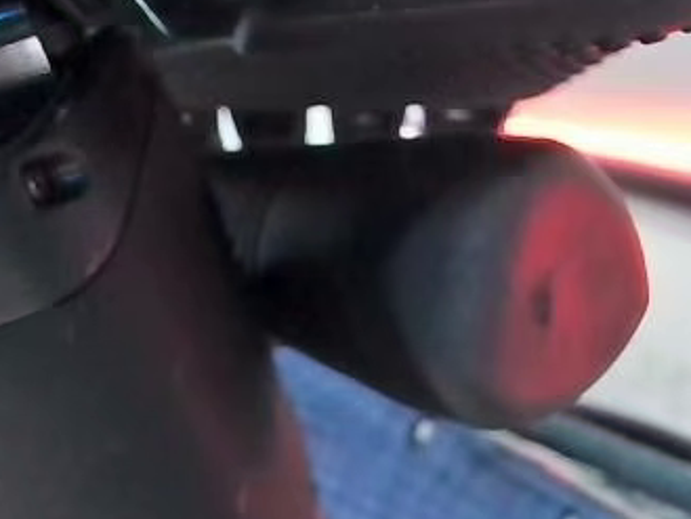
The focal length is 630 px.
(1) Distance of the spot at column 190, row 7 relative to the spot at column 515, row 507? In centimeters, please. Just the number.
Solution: 30.2
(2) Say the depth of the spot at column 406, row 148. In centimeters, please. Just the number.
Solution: 8.3
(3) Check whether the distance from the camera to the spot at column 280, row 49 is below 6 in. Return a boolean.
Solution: True
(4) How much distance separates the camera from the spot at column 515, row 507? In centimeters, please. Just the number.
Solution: 31.3
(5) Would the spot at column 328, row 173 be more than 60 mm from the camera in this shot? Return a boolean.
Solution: True
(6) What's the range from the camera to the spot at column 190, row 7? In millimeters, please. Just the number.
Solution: 70
